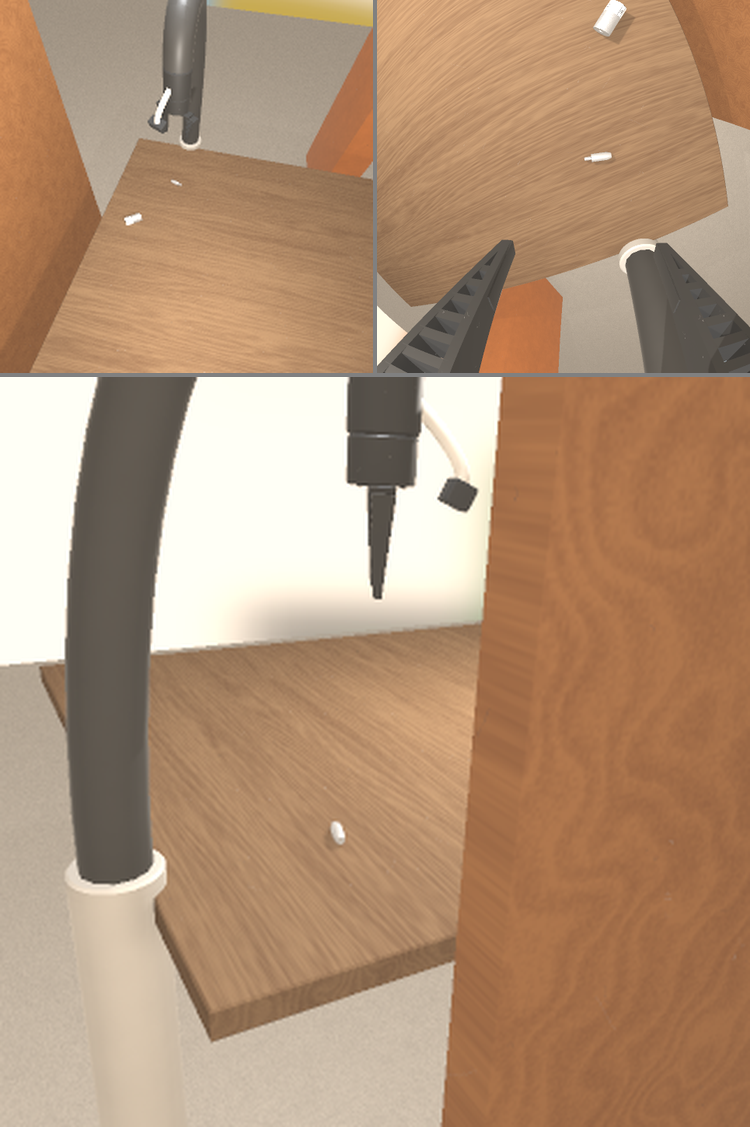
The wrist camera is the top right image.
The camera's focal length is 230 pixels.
Depth to the plug at (x=598, y=157), please. Round it. -> Maybe 13 in.
Forward distance along the gripper's pointing direction, fingertips to the battery at (x=609, y=18)? Round it. -> 9 in ahead.
Shift the hand to face the battery at (x=609, y=18): how much over and up or down? Round it. -> Go 1 in right and 7 in up.
Is the plug at (x=598, y=157) to your left, gripper-wise? True or false? -> False
